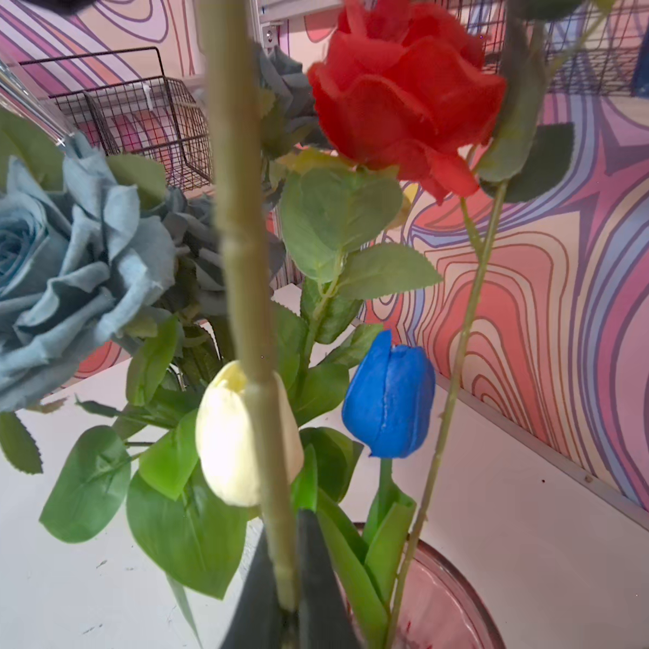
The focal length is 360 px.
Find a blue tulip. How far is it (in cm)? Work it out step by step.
Pixel: (389, 393)
Edges: (369, 448), (419, 347)
Span in pixels = sqrt((419 - 369)^2 + (448 - 347)^2) = 113 px
Actual span: about 4.2 cm
Distance = focal length * actual span / span in pixels = 360 * 4.2 / 113 = 13.4 cm
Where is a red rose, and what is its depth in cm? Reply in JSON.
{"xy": [401, 95], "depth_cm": 11.8}
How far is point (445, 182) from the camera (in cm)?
13.9
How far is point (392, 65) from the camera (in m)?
0.12
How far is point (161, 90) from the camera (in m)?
0.54
